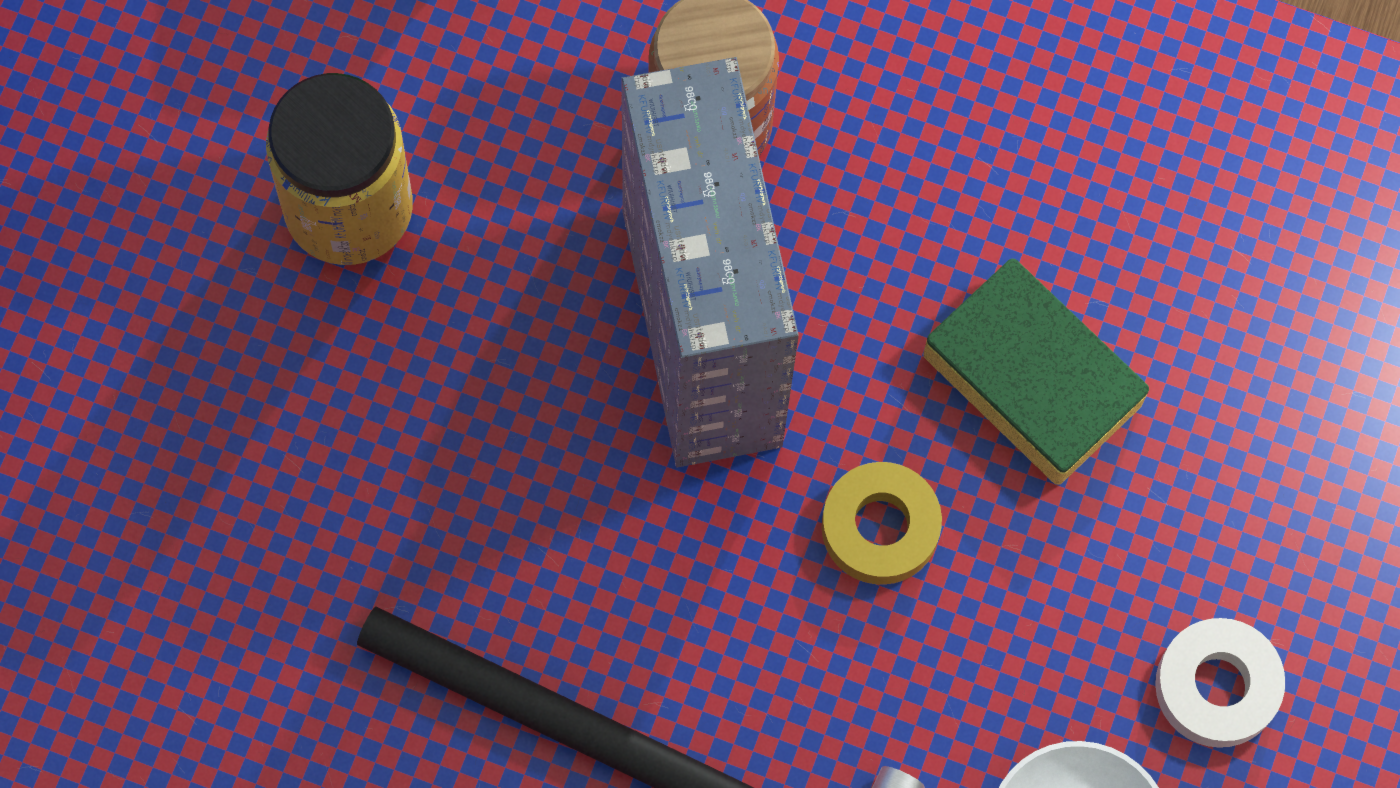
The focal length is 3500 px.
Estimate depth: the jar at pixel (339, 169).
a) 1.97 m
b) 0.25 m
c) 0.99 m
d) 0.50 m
a)
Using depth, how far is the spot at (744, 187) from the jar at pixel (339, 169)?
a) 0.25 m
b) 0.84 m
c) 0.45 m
a)
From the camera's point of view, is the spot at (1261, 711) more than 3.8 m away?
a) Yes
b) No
b)
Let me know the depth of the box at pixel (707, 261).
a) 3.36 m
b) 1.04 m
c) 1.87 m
c)
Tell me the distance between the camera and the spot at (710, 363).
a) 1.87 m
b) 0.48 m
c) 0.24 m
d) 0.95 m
a)
